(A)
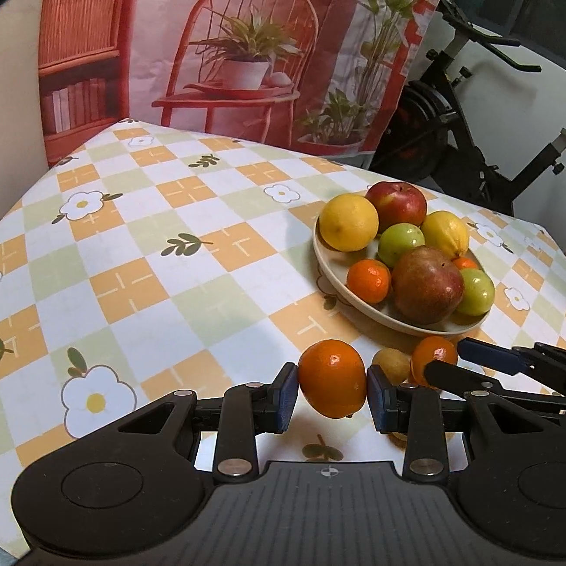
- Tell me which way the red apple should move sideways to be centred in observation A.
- left
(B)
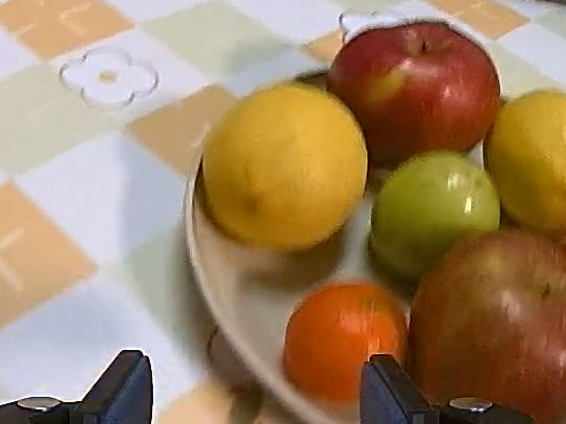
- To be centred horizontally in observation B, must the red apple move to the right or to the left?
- left
